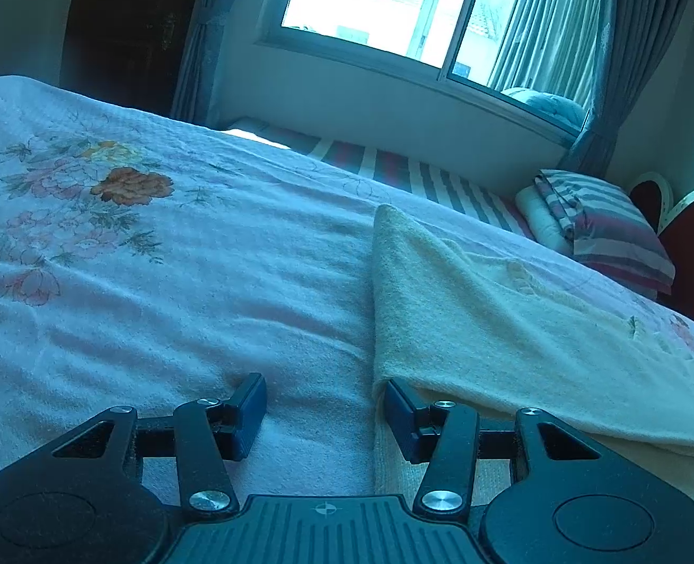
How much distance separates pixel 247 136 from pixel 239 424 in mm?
1519

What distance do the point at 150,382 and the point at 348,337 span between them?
8.8 centimetres

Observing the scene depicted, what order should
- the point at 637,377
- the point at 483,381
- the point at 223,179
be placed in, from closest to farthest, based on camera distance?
the point at 483,381 < the point at 637,377 < the point at 223,179

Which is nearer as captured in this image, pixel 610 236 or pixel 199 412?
pixel 199 412

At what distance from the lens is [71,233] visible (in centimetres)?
17.5

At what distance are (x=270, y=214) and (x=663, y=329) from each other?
0.44m

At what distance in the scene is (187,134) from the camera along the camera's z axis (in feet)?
1.17

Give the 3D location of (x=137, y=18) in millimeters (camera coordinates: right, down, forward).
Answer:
(-1029, -1340, 1445)

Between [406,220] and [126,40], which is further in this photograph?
[126,40]

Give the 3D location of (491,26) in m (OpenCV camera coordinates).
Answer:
(1.169, -2.023, 2.507)

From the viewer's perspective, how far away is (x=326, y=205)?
314mm

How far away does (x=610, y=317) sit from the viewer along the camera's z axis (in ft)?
0.99

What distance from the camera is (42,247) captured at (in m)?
0.16

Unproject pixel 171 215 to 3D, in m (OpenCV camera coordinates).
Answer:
(-0.105, -0.041, 0.219)

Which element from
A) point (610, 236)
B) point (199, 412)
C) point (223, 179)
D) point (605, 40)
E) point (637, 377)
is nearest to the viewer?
point (199, 412)

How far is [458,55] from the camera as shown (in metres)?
1.61

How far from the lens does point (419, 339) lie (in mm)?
170

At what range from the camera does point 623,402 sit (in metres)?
0.18

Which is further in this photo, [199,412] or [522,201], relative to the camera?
[522,201]

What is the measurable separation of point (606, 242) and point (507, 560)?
4.684 feet

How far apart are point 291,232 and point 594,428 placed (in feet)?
0.68

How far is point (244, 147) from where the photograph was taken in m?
0.36

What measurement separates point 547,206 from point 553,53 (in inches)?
73.14
